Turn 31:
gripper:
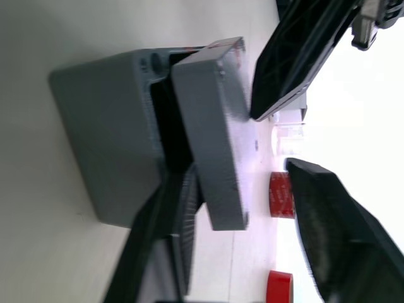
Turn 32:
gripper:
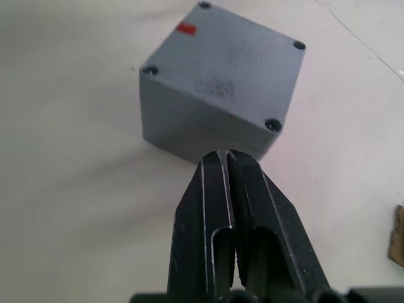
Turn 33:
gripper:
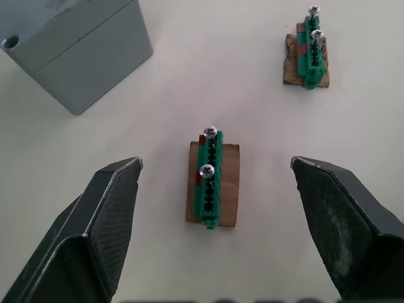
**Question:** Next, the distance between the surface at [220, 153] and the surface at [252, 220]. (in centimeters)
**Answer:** 3.7 cm or so.

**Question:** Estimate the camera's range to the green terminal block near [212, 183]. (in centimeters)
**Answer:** Around 11.5 cm.

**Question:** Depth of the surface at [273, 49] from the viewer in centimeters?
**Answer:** Maybe 16.9 cm.

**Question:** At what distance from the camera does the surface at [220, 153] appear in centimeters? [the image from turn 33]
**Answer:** Close to 12.5 cm.

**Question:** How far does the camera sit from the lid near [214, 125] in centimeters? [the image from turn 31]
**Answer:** Around 8.2 cm.

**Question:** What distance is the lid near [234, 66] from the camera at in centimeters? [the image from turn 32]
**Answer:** Approximately 13.1 cm.

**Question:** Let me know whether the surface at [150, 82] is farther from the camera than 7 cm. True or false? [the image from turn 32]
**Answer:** true

